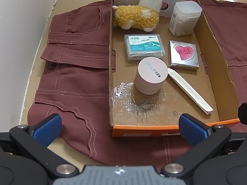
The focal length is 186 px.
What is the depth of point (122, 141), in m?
0.297
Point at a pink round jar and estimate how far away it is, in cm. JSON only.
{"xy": [150, 75], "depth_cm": 31.7}
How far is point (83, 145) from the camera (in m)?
0.282
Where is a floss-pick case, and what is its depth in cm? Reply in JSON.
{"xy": [144, 47], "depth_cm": 38.3}
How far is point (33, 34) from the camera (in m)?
0.384
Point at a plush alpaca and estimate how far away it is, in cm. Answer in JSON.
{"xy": [139, 9], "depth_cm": 39.6}
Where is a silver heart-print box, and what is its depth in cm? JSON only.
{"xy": [184, 55], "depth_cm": 38.8}
